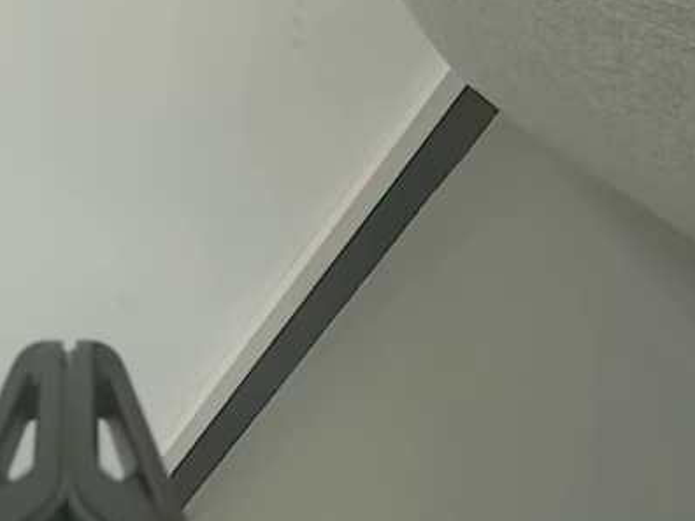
Q1. Taking pixel (x=144, y=165) as the closer one, how much farther is pixel (x=207, y=372)? [centimeters] Roughly is fine.
A1. 13 centimeters

Q2. how far away is pixel (x=623, y=416) from the camera in this shot
[centimeters] Roughly is fine.
A2. 62 centimeters

Q3. Determine the additional camera distance of pixel (x=458, y=144) over pixel (x=557, y=365). [centimeters] Roughly is fine.
A3. 15 centimeters

Q4. Compute the norm of the vector from pixel (x=458, y=144) to pixel (x=207, y=372). [centimeters] Roughly is fine.
A4. 31 centimeters

Q5. Please give distance of pixel (x=323, y=158) from pixel (x=557, y=365). [centimeters] Roughly is fine.
A5. 26 centimeters

Q6. How far is pixel (x=406, y=237) from me, looking through this camera? [centimeters] Roughly is fine.
A6. 84 centimeters

